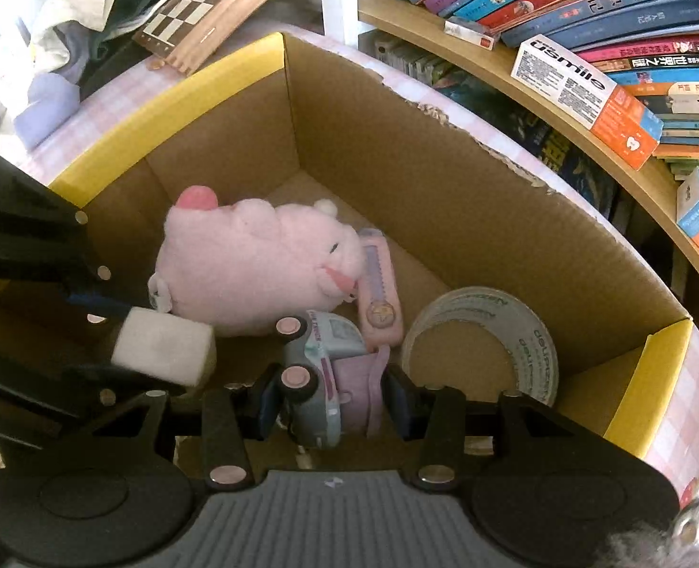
Q1. Which one is less deep in the scene, the surface at (x=188, y=298) or the surface at (x=538, y=31)?
A1. Looks like the surface at (x=188, y=298).

Q2. Which one is less deep in the scene, the surface at (x=177, y=251) or the surface at (x=128, y=78)?
A2. Looks like the surface at (x=177, y=251).

Q3. Which one is less deep in the scene, the surface at (x=617, y=196) or the surface at (x=226, y=160)?
A3. Looks like the surface at (x=226, y=160).

